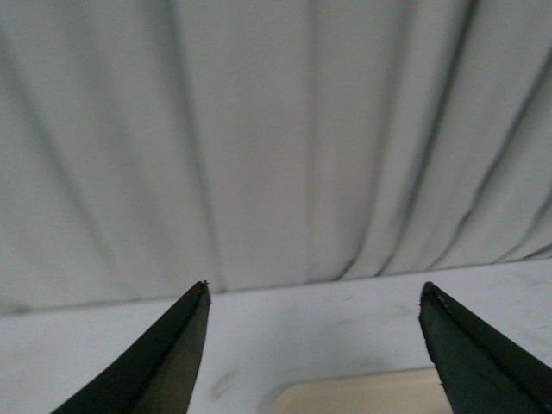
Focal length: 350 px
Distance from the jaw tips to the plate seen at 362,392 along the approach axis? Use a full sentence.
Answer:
The approach depth from the fingertips to the plate seen at 362,392 is about 14.4cm.
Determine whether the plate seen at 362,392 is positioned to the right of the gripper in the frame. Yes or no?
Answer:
Yes
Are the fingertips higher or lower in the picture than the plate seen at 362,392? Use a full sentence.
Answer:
The fingertips are higher in the picture.
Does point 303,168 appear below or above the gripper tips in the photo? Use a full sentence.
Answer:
Point 303,168 appears above the gripper tips in the photo.
